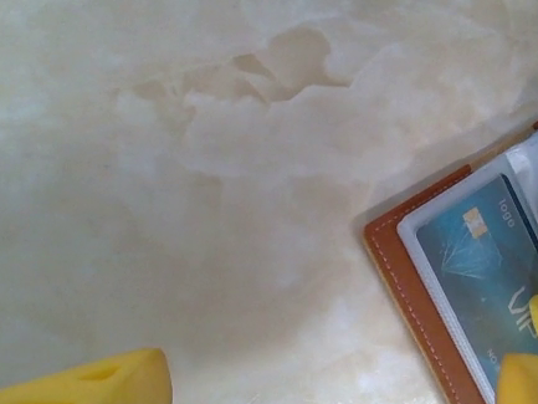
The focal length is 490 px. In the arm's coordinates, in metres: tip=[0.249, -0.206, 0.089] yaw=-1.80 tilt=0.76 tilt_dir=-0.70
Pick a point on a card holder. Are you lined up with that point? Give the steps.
Card holder: at (385, 249)
Going straight down, the gripper lands at: (241, 344)
Offset right in the image ≈ 0.053 m
Offset up in the image ≈ 0.033 m
Image right, in the arm's axes = (cos(yaw), sin(yaw)) = (cos(-1.80), sin(-1.80)) = (-0.227, -0.974)
Image up, in the arm's axes = (-sin(yaw), cos(yaw)) = (0.974, -0.227)
Move = offset right · image right + offset up · image up = 0.053 · (-0.227, -0.974) + 0.033 · (0.974, -0.227) = (0.020, -0.059) m
New position = tip + move = (0.249, -0.206) + (0.020, -0.059) = (0.269, -0.265) m
Distance to move = √(0.020² + (-0.059)²) = 0.062 m
Lined up (within 0.02 m)? 0.062 ≥ 0.02, so no
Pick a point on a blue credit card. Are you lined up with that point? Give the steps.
Blue credit card: at (485, 255)
Going straight down, the gripper lands at: (241, 344)
Offset right in the image ≈ 0.094 m
Offset up in the image ≈ 0.032 m
Image right, in the arm's axes = (cos(yaw), sin(yaw)) = (cos(-1.80), sin(-1.80)) = (-0.227, -0.974)
Image up, in the arm's axes = (-sin(yaw), cos(yaw)) = (0.974, -0.227)
Move = offset right · image right + offset up · image up = 0.094 · (-0.227, -0.974) + 0.032 · (0.974, -0.227) = (0.010, -0.099) m
New position = tip + move = (0.249, -0.206) + (0.010, -0.099) = (0.259, -0.305) m
Distance to move = √(0.010² + (-0.099)²) = 0.100 m
Lined up (within 0.02 m)? 0.100 ≥ 0.02, so no
